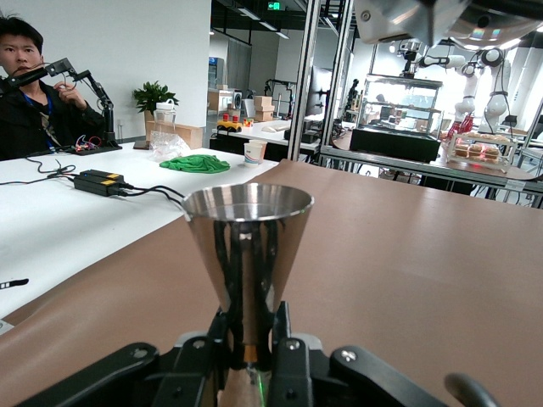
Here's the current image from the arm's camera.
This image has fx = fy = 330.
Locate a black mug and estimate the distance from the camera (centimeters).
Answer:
Not in frame.
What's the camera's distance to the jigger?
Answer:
About 9.8 cm.
